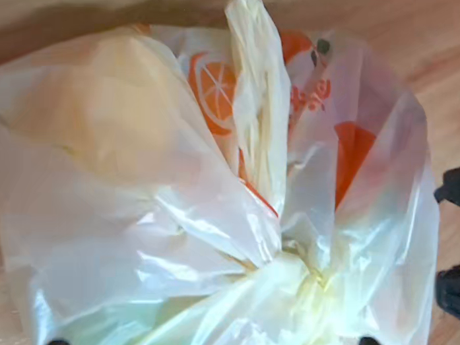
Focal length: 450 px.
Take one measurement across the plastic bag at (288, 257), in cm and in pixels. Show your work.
Physical size ≈ 23.0 cm
Opposite edges: (28, 330), (437, 216)
Size in pixels = √((437 - 28)² + (330 - 216)²) = 425 px
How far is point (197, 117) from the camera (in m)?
0.225
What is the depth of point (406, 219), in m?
0.252
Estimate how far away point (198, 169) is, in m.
0.208
